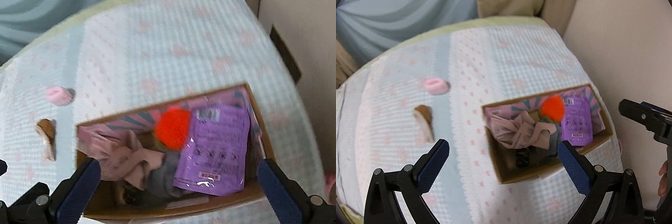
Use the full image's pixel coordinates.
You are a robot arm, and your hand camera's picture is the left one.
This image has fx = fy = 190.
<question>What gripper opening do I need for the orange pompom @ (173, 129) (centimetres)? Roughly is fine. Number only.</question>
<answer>6</answer>
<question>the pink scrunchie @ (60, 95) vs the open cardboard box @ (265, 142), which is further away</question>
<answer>pink scrunchie</answer>
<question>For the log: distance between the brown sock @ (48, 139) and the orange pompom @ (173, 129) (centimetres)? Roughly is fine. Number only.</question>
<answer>37</answer>
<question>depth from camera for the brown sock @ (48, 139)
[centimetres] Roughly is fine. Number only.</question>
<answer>42</answer>
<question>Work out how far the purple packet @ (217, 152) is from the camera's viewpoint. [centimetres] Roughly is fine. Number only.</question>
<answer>28</answer>
